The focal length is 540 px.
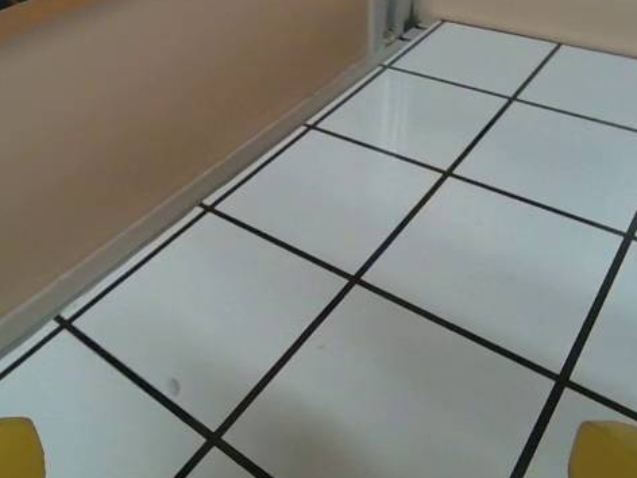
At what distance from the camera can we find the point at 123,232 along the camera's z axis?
324mm

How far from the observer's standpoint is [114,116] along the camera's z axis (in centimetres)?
31.6

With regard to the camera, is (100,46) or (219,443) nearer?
(219,443)

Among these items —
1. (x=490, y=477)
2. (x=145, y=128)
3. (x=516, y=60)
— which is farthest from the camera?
(x=516, y=60)

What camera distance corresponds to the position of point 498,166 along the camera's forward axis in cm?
32.3

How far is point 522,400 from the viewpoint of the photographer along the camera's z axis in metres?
0.212

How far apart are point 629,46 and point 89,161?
16.11 inches

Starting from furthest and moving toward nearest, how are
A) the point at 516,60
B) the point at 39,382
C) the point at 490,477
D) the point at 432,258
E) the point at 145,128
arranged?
the point at 516,60 → the point at 145,128 → the point at 432,258 → the point at 39,382 → the point at 490,477

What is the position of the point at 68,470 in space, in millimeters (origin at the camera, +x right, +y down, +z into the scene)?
(-97, 89, 199)

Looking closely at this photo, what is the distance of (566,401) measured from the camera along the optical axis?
0.690 feet

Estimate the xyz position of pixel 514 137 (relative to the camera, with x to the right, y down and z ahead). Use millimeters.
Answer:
(125, -65, 345)

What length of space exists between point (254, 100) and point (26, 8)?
17.1 centimetres

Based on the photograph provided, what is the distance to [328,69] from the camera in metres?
0.464

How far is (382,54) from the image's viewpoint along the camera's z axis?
444 mm

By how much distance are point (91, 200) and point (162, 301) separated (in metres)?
0.098

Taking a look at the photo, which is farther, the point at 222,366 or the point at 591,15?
the point at 591,15

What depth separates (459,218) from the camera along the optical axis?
292mm

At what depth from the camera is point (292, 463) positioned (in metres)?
0.197

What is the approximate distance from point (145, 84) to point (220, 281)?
5.65 inches

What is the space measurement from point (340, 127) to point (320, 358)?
0.185 metres

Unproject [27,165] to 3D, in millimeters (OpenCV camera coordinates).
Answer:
(-157, -40, 282)

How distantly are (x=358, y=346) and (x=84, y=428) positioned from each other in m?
0.119
